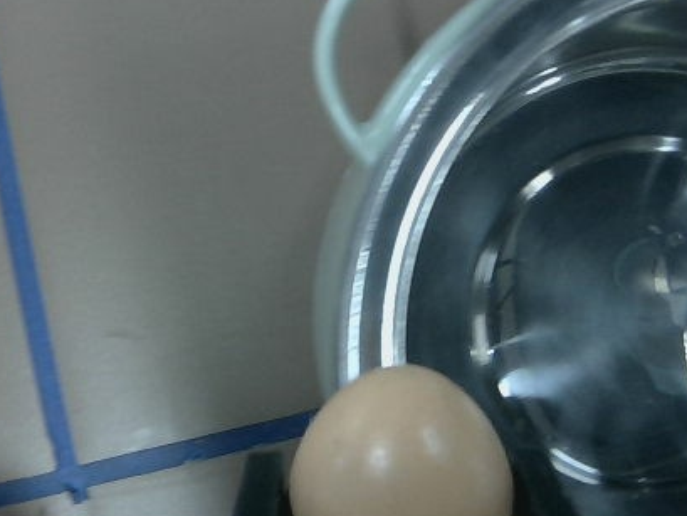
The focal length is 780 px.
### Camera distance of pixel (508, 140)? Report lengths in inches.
11.3 inches

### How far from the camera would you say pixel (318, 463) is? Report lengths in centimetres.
14.0 centimetres

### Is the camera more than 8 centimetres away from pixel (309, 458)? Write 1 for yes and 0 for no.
1

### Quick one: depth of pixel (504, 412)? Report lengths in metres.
0.301 metres

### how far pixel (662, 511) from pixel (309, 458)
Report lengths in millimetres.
209 millimetres

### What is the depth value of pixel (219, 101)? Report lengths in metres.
0.333 metres

